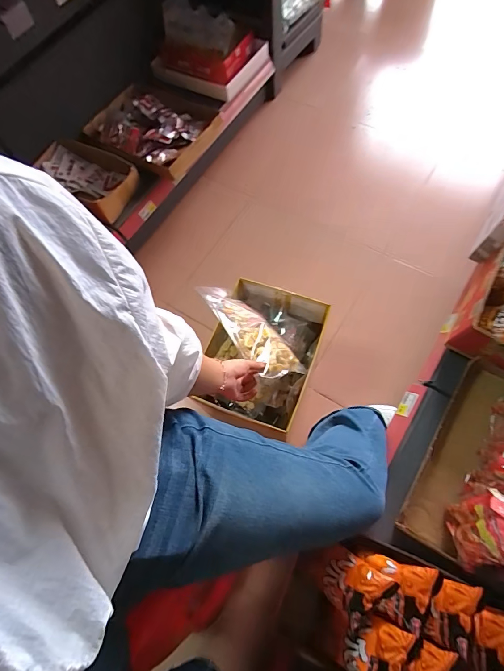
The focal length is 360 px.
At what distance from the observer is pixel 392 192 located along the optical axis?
1192mm

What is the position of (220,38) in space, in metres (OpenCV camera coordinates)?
(-0.107, -0.993, 1.186)

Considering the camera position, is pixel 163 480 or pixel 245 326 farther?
pixel 245 326

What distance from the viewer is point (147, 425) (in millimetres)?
250

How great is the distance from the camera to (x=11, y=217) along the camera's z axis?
6.34 inches

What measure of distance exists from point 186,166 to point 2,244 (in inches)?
40.91

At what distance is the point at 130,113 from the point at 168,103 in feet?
0.413

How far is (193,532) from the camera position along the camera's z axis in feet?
1.244

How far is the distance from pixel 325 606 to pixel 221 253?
106.0 centimetres

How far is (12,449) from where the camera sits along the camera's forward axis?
190 millimetres

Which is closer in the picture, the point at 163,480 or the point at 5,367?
the point at 5,367

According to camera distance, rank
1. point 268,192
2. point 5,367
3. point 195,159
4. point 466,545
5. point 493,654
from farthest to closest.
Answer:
1. point 268,192
2. point 195,159
3. point 466,545
4. point 493,654
5. point 5,367

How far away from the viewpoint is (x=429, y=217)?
46.28 inches

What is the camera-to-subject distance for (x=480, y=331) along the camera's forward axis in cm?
68.3

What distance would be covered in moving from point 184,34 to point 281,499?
4.461 ft

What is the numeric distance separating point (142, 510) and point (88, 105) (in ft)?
4.277

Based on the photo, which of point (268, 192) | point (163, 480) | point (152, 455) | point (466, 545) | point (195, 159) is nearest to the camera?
point (152, 455)

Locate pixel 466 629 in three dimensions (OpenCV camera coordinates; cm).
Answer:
(31.7, 43.5, 52.6)

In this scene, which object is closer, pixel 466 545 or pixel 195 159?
pixel 466 545

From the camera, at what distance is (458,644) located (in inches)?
20.64

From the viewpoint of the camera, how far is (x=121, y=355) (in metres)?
0.213

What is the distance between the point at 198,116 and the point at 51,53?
450 millimetres

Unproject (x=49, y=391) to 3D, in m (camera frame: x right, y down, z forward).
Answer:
(-0.106, 0.029, 0.187)
